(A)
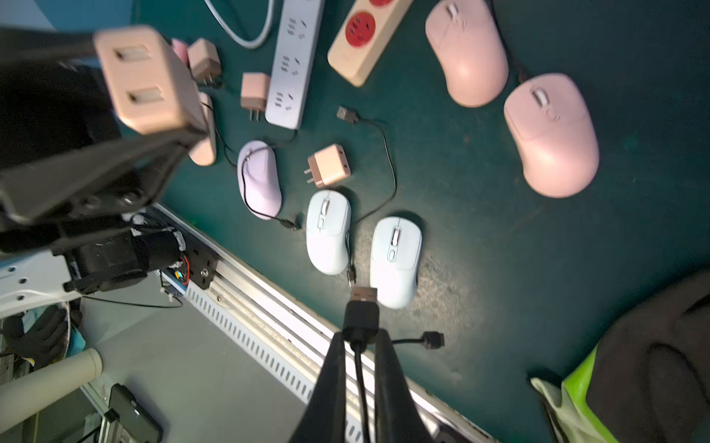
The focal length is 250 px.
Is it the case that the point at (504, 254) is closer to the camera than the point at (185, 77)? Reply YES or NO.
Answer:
NO
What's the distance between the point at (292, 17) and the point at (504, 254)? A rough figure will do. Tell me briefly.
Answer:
About 37 cm apart.
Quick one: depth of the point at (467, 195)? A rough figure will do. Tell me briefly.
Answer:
The camera is 29 cm from the point at (467, 195).
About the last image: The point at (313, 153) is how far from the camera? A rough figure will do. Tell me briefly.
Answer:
Its depth is about 36 cm.
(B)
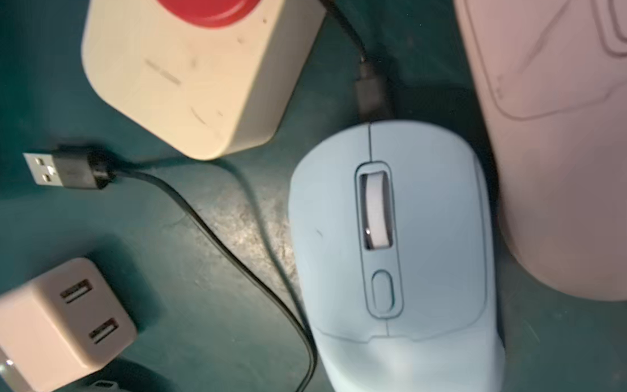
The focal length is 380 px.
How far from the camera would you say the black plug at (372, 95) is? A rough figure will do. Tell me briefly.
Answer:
It's about 11 cm away.
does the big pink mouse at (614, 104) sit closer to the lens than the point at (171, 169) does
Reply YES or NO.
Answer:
YES
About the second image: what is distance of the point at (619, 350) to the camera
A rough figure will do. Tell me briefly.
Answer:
11 cm, roughly.
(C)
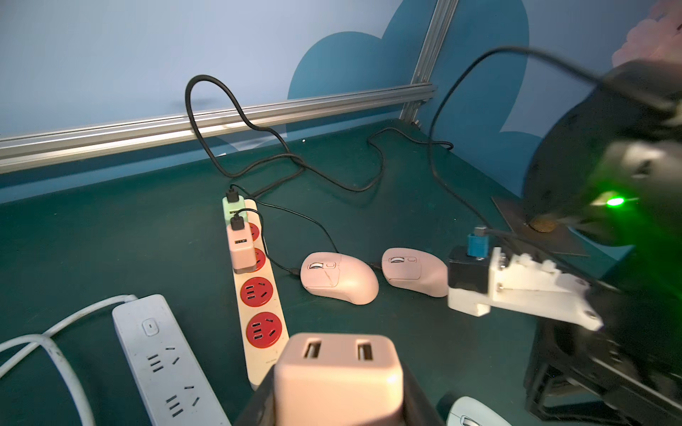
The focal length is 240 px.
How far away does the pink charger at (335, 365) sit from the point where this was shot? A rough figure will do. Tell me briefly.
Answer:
7 cm.
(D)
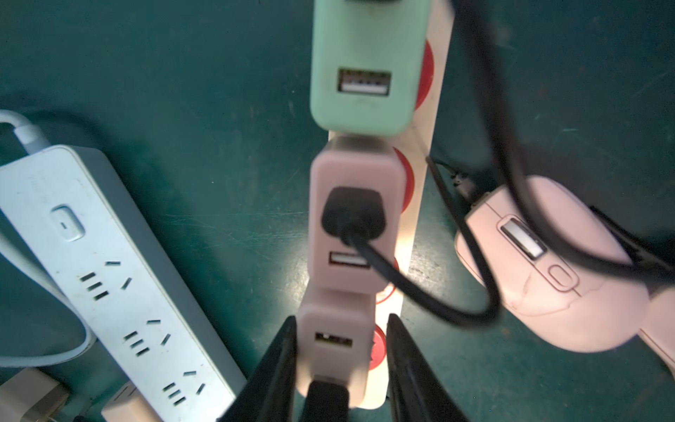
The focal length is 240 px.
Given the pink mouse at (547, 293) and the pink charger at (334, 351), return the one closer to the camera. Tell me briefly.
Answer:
The pink charger is closer to the camera.
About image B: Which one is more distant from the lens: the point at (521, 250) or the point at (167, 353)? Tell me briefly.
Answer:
The farther one is the point at (167, 353).
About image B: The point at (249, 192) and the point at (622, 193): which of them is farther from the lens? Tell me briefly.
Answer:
The point at (249, 192) sits farther back.
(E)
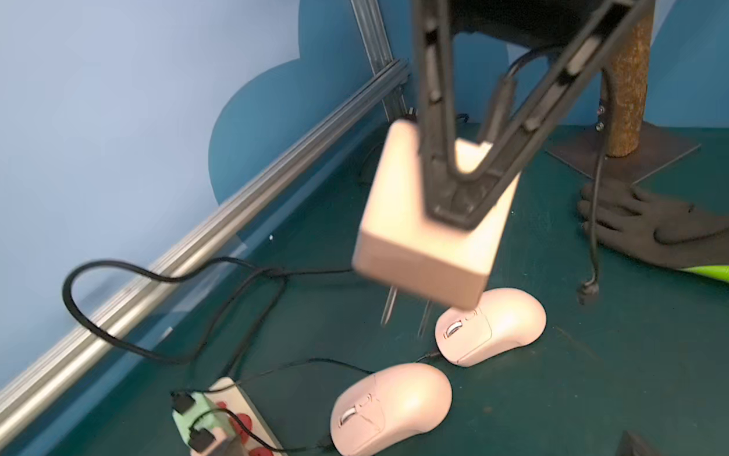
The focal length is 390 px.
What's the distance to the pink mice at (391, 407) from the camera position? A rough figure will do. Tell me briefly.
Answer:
It's roughly 32 cm from the lens.
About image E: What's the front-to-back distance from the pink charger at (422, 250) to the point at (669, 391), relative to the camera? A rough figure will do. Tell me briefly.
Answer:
The point at (669, 391) is farther by 17 cm.
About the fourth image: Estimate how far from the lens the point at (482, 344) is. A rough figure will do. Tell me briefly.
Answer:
Its depth is about 16 cm.
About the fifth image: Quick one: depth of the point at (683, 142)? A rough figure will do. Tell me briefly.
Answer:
Estimated at 45 cm.
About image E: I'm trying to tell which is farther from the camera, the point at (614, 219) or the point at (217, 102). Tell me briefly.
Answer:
The point at (217, 102), I'd say.
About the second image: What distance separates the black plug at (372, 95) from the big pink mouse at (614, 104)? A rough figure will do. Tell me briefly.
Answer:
About 6 cm, straight-line.
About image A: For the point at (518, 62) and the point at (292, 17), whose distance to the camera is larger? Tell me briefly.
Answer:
It would be the point at (292, 17).
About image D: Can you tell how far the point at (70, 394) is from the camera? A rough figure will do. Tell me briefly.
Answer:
23 cm.
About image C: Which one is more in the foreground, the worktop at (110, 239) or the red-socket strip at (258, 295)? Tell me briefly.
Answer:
Closer: the red-socket strip
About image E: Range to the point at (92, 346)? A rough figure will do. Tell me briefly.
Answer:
Around 46 cm.
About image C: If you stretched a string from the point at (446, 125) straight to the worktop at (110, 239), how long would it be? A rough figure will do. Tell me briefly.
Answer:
Somewhere around 74 cm.
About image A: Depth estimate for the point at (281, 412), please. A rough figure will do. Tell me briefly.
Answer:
Approximately 41 cm.
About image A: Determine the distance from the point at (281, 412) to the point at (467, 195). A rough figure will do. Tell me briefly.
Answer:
roughly 43 cm
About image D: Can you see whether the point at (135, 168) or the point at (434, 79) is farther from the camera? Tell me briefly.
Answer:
the point at (135, 168)
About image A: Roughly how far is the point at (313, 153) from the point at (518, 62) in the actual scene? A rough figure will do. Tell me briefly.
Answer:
Best guess: 26 cm.
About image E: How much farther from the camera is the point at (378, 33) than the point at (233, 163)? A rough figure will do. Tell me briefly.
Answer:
About 13 cm further away.
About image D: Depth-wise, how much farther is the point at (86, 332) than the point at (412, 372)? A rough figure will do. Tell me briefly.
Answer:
13 cm.
